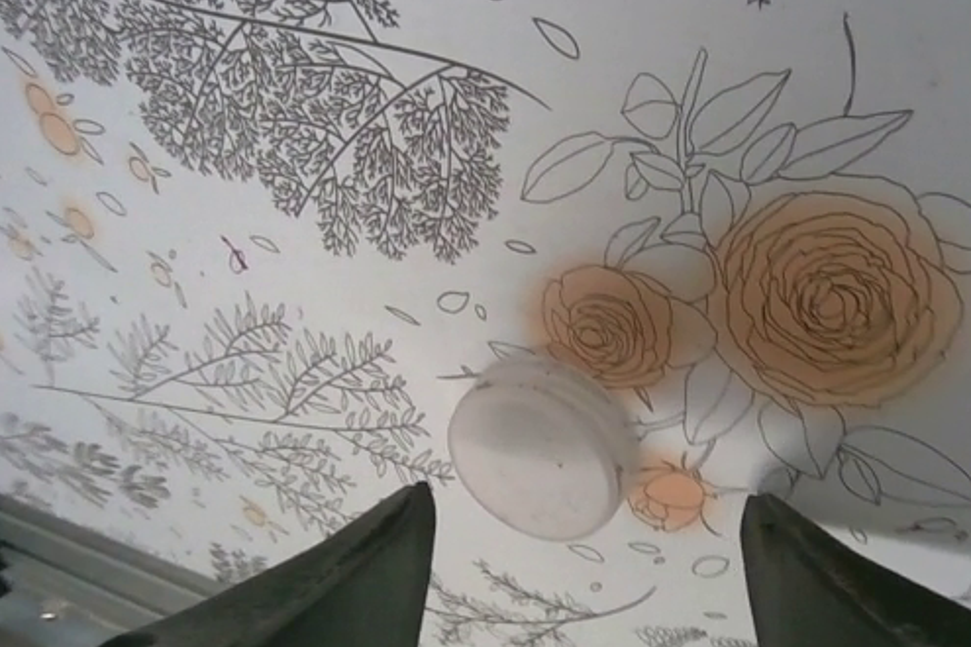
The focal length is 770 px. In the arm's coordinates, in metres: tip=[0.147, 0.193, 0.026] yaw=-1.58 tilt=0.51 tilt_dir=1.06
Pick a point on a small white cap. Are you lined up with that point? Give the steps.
Small white cap: pixel (542, 442)
Spot straight below the gripper: (600, 489)
Offset right in the image: about -0.012 m
Offset up in the image: about 0.009 m
Image right, in the arm's axes = (cos(yaw), sin(yaw)) = (cos(-1.58), sin(-1.58)) = (-0.009, -1.000)
Image up, in the arm's axes = (-sin(yaw), cos(yaw)) = (1.000, -0.009)
Move = offset right * image right + offset up * image up = -0.012 * (-0.009, -1.000) + 0.009 * (1.000, -0.009) = (0.009, 0.012) m
New position = tip + move = (0.147, 0.193) + (0.009, 0.012) = (0.156, 0.205) m
Length of the move = sqrt(0.009^2 + 0.012^2) = 0.015 m
Lined up (within 0.02 m)? 0.015 < 0.02, so yes
